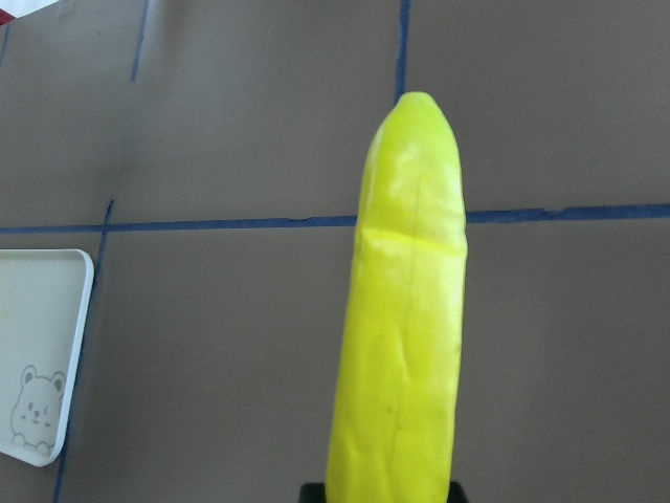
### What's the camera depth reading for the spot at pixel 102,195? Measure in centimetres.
64.6 centimetres

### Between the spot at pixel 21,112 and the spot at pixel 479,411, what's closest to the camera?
the spot at pixel 479,411

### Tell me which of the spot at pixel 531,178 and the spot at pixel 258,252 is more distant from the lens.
the spot at pixel 258,252

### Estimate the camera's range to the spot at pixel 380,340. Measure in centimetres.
12.1 centimetres

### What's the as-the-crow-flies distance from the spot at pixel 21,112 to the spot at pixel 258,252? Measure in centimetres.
58.8 centimetres

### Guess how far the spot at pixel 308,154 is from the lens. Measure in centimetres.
48.9 centimetres

